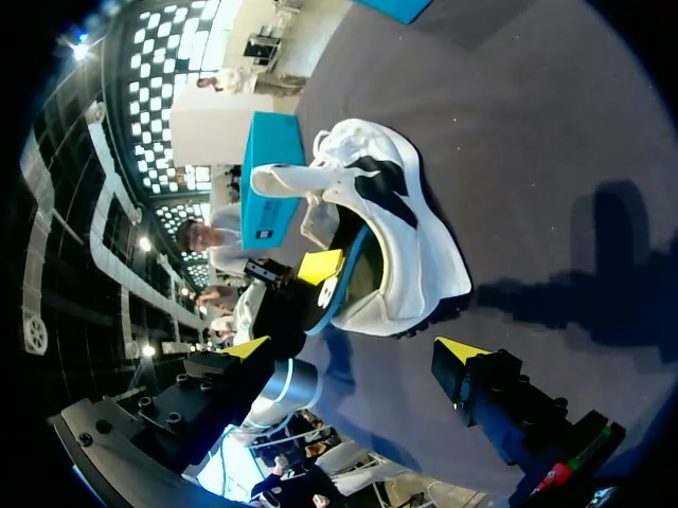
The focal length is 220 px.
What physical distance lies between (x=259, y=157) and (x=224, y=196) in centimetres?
676.0

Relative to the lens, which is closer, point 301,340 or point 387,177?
point 387,177

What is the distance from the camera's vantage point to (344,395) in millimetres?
437

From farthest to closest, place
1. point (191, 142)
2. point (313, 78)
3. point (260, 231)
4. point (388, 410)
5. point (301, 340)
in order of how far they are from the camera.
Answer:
point (191, 142) → point (260, 231) → point (313, 78) → point (388, 410) → point (301, 340)

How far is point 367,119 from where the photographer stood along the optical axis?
0.968 feet

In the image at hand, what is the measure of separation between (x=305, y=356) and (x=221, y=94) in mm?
5511

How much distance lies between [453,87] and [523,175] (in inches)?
4.87

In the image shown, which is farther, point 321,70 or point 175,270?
point 175,270

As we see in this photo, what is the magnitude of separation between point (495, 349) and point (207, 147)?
6316mm

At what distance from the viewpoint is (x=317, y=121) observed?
17.73 inches

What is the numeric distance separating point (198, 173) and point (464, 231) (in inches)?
271.49

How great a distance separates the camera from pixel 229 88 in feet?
6.506

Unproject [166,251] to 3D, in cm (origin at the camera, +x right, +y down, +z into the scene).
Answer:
(-618.3, -29.3, 544.7)

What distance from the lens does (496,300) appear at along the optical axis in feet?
0.543

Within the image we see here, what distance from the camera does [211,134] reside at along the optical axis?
400.8cm

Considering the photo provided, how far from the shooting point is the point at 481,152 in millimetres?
162

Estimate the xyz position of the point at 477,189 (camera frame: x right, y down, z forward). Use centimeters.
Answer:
(11.2, -6.4, 17.3)

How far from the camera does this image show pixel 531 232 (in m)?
0.134

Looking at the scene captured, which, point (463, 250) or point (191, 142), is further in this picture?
point (191, 142)

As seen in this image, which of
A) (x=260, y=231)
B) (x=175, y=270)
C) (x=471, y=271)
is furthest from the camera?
(x=175, y=270)

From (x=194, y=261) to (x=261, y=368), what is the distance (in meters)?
7.891

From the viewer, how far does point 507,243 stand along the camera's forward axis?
154mm

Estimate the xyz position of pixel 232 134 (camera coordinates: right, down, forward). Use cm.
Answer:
(-303.3, -313.6, 432.4)
